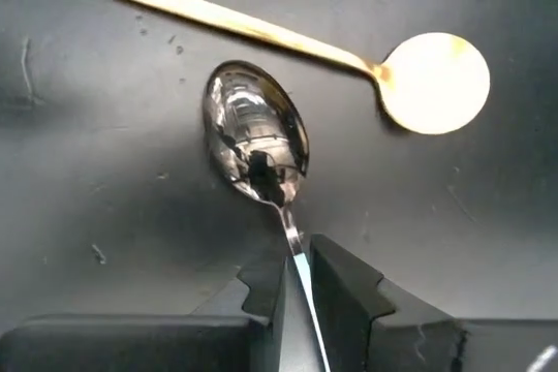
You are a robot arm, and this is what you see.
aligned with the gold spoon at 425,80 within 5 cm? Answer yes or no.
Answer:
No.
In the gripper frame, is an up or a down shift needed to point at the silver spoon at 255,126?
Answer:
Up.
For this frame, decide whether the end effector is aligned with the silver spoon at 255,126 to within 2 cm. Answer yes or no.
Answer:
No.
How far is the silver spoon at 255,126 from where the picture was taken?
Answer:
11.4 cm.
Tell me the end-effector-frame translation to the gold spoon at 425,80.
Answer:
Right 5.5 cm, then up 5.1 cm, then forward 4.5 cm.
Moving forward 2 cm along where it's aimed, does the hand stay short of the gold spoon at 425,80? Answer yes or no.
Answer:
Yes.
